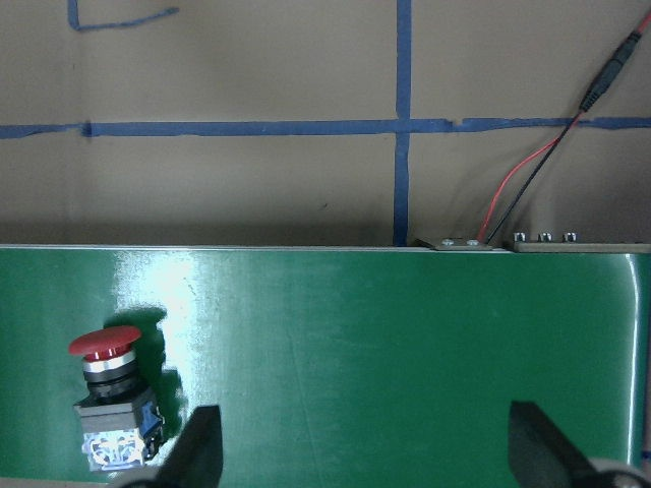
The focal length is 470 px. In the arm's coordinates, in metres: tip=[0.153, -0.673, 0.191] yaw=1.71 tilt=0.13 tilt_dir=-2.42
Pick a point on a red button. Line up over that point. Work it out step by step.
Red button: at (103, 345)
Going straight down, the gripper lands at: (363, 339)
Gap right in the image ≈ -0.151 m
Gap up in the image ≈ 0.001 m
Image right, in the arm's axes = (cos(yaw), sin(yaw)) = (cos(1.71), sin(1.71)) = (-0.139, 0.990)
Image up, in the arm's axes = (-sin(yaw), cos(yaw)) = (-0.990, -0.139)
Move = gap right × image right + gap up × image up = -0.151 × (-0.139, 0.990) + 0.001 × (-0.990, -0.139) = (0.020, -0.150) m
New position = tip + move = (0.153, -0.673) + (0.020, -0.150) = (0.173, -0.823) m
Distance to move = √(0.020² + (-0.150)²) = 0.151 m
Lined up before moving (within 0.02 m)? 0.151 ≥ 0.02, so no
